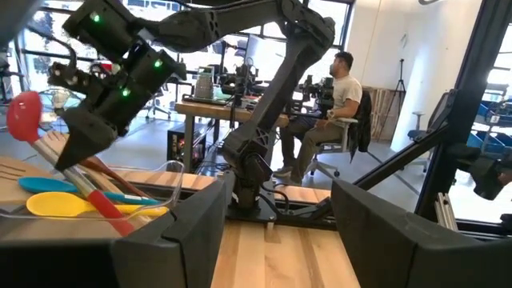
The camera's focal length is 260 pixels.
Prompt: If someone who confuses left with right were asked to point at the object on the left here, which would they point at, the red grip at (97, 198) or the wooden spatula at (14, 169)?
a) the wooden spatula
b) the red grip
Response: b

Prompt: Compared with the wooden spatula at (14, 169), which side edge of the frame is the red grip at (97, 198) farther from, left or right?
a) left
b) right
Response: a

